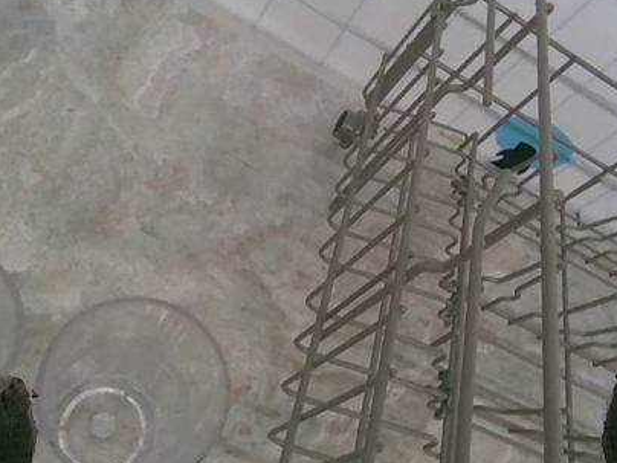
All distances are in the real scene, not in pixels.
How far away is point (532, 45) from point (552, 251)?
1.323 ft

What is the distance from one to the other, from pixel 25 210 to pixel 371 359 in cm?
24.6

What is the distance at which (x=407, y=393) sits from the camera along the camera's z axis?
431mm

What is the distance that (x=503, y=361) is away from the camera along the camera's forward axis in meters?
0.487

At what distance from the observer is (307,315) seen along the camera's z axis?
0.427 meters

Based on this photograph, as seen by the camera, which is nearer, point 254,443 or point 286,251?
point 254,443

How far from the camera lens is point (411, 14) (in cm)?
53.5

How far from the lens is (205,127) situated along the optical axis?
0.467m

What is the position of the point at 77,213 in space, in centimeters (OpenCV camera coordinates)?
(-14.9, -1.2, 38.5)

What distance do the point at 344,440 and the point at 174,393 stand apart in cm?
12.5

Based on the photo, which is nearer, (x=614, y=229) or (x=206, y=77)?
(x=206, y=77)

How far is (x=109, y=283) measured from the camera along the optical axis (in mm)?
373

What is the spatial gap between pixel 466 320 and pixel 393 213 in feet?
0.935

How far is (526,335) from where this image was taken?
51.3 centimetres

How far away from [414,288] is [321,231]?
0.287ft

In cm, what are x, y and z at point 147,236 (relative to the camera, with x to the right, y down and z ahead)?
(-10.7, 0.3, 40.0)

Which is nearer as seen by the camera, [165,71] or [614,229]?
[165,71]

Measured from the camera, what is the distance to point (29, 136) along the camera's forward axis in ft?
1.298

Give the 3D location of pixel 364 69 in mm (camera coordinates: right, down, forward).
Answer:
(56, -162, 592)

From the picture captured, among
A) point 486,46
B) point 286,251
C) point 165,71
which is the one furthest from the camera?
point 165,71

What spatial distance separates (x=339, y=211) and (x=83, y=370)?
23.1 centimetres

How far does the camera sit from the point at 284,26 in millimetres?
572

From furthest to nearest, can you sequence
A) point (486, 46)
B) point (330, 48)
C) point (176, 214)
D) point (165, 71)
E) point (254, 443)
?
point (330, 48) > point (165, 71) > point (176, 214) > point (254, 443) > point (486, 46)
